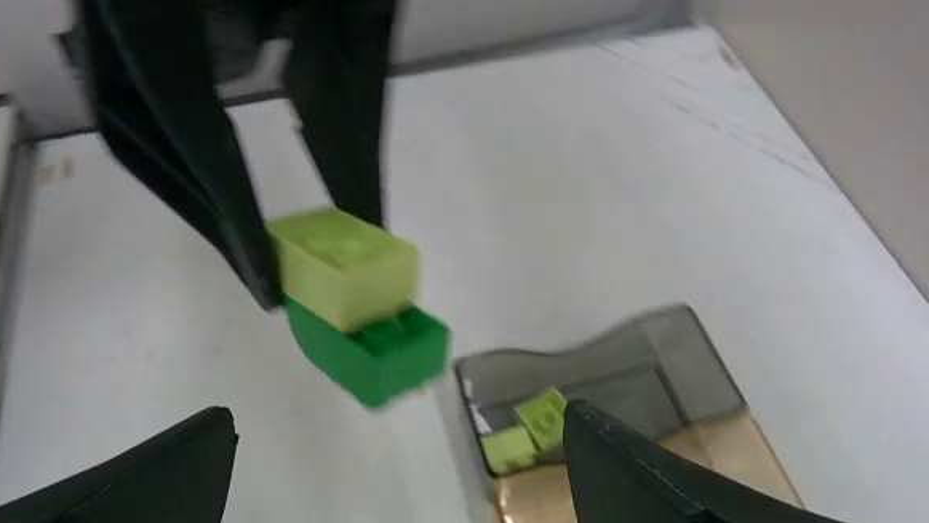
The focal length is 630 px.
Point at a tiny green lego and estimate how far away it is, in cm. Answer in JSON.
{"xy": [347, 271], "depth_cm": 19.0}
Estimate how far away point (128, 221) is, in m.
0.555
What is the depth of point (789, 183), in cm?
53.5
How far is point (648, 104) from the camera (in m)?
0.599
